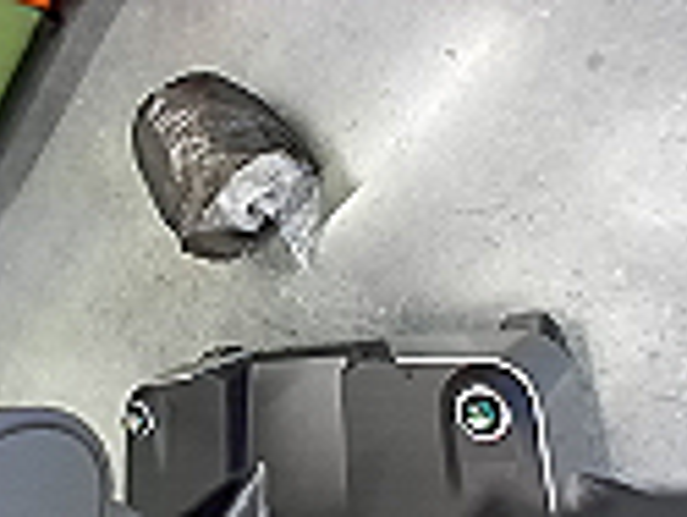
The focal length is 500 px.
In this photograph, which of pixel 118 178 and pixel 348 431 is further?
pixel 118 178

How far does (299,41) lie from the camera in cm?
96.9

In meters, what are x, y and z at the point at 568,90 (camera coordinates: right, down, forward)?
(0.335, -0.250, 0.730)

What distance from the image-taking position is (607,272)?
2.295 feet

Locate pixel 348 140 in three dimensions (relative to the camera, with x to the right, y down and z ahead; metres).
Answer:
(0.011, -0.217, 0.912)

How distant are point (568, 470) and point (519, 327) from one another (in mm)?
194

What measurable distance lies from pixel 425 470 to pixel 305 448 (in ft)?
0.625

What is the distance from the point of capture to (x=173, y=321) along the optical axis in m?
1.138

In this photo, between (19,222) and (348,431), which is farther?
(19,222)

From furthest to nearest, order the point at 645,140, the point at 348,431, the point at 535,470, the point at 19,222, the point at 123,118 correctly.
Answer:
the point at 19,222 > the point at 123,118 > the point at 645,140 > the point at 348,431 > the point at 535,470

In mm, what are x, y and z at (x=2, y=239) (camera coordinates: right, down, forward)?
(-1021, -58, 1515)

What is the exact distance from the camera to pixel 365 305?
89.1 centimetres

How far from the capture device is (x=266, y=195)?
906mm

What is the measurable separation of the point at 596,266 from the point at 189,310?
0.820 meters

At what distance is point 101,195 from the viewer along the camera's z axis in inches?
50.16

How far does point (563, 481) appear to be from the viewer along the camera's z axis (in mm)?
490

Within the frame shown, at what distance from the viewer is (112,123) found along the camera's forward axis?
49.37 inches

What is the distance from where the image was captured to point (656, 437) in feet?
2.165

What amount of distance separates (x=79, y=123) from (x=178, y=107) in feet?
2.068

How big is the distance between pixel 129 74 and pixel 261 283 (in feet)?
2.135

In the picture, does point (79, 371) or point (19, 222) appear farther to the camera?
point (19, 222)

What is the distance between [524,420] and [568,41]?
1.855ft

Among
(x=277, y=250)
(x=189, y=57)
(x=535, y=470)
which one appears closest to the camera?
(x=535, y=470)
